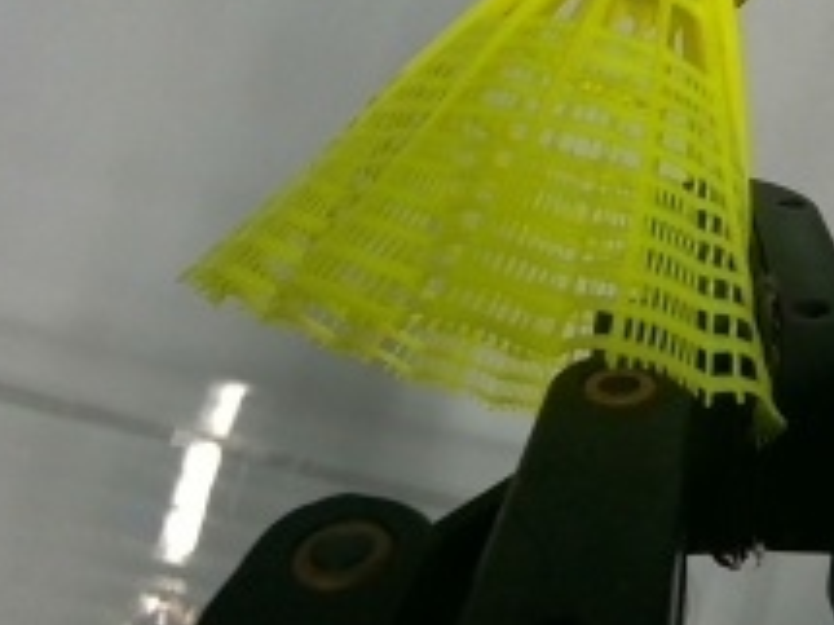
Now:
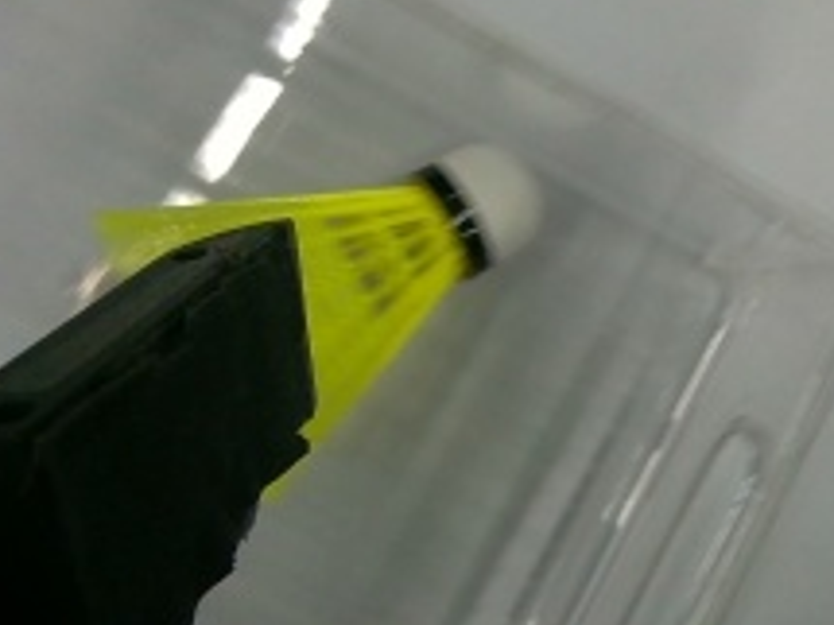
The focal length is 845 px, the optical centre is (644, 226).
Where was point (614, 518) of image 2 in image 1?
out of view
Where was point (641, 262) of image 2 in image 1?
hidden
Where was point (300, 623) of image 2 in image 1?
out of view
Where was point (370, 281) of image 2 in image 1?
moved
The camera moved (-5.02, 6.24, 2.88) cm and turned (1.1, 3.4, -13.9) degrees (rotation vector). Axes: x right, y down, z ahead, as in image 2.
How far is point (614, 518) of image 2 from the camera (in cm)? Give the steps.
In image 1: out of view, so can't triangulate
Depth by eye ≈ 21.0 cm
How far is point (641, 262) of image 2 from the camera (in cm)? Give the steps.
In image 1: hidden, so can't triangulate
Depth by eye ≈ 21.4 cm
